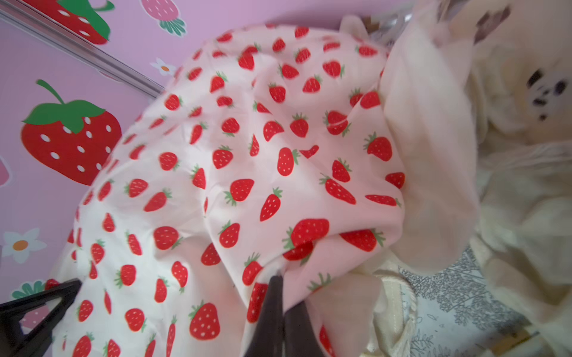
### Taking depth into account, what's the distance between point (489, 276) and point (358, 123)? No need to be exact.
approximately 18 cm

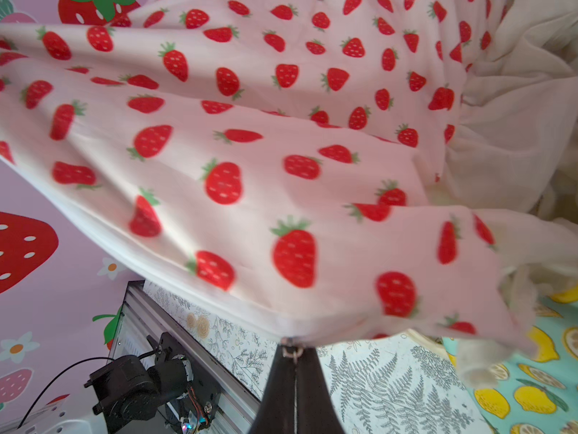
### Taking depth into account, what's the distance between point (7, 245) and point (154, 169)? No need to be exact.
approximately 64 cm

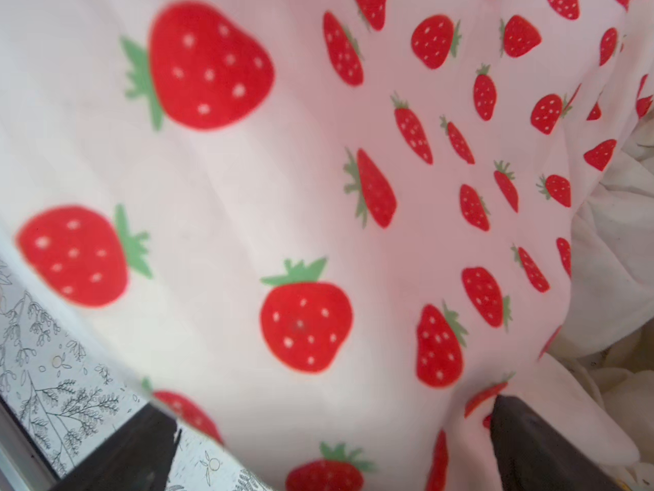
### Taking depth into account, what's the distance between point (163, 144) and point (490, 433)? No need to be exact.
approximately 11 cm

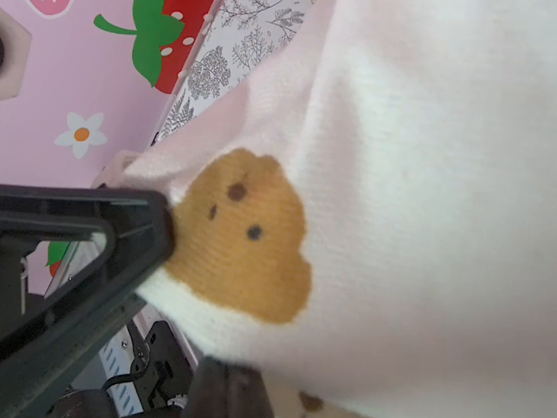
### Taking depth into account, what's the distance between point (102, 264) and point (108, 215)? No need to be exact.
approximately 1 cm

